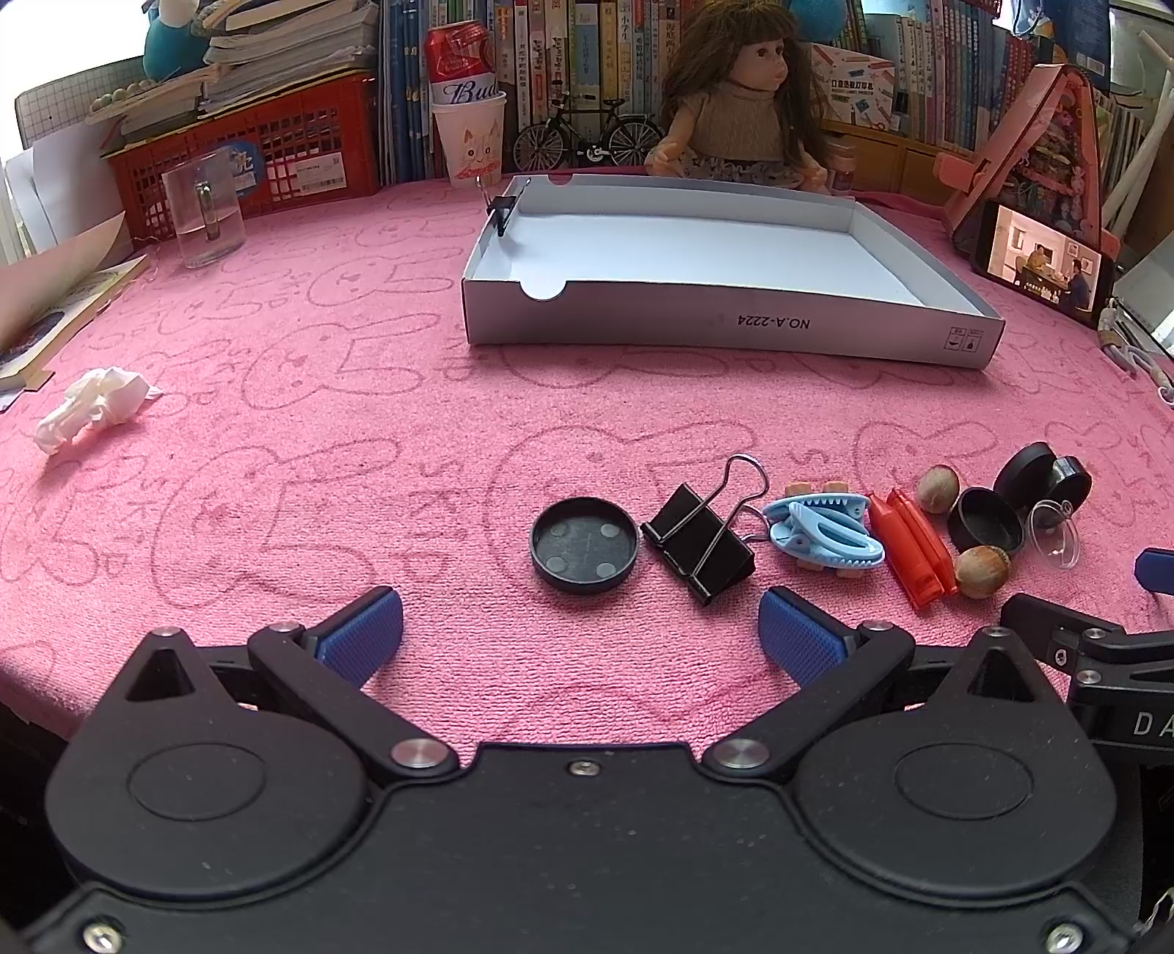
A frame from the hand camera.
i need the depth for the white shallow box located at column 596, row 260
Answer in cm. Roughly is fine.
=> 34
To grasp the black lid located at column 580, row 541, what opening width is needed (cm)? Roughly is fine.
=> 3
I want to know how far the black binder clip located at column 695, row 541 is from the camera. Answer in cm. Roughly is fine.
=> 17
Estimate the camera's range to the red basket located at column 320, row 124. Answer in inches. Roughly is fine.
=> 19
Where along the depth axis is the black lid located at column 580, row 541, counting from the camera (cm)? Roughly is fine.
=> 17
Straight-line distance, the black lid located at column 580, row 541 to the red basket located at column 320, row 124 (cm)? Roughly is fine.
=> 58
